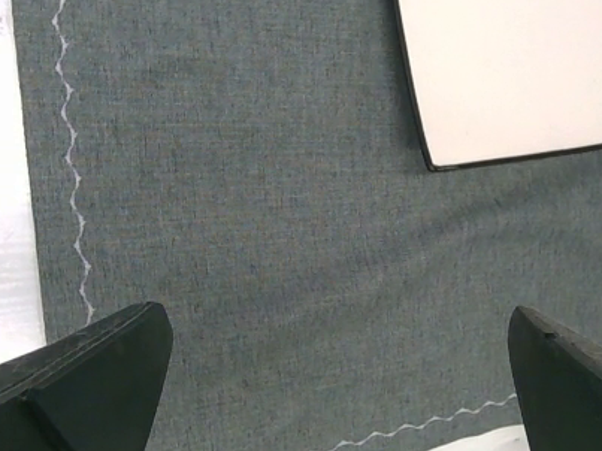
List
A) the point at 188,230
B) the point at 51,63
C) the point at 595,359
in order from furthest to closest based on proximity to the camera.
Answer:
the point at 188,230 > the point at 51,63 > the point at 595,359

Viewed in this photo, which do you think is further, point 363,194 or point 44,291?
point 363,194

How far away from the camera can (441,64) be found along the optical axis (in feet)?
1.082

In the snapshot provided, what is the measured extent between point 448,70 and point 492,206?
0.344 ft

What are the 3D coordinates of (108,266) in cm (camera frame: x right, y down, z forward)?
(-9.9, 2.1, 31.0)

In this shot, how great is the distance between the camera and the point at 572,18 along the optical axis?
1.169 feet

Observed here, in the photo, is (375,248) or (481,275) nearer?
(375,248)

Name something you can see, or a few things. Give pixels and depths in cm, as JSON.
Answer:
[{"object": "placemat", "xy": [245, 185], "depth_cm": 33.0}, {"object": "plate", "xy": [557, 23], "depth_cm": 35.2}]

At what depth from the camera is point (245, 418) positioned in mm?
340

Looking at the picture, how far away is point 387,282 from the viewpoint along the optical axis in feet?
1.194

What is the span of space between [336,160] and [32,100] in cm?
16.0

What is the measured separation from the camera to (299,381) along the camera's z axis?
13.74 inches

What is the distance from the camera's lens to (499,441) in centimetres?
40.6

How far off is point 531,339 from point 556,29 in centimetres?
28.7

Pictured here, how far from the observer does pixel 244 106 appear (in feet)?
1.071

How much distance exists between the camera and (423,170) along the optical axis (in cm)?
36.8

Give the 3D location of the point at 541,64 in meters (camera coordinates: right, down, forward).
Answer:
(0.146, -0.097, 0.345)

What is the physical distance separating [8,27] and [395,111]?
20.7 cm
